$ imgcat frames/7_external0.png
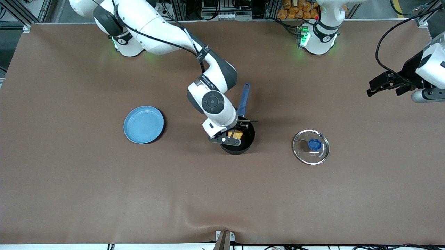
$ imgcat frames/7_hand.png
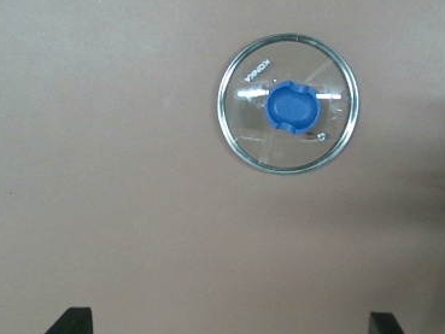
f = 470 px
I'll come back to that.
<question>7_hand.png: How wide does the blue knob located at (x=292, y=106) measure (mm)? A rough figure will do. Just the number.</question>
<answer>61</answer>
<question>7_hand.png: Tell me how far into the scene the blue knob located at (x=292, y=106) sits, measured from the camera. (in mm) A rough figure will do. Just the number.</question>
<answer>527</answer>
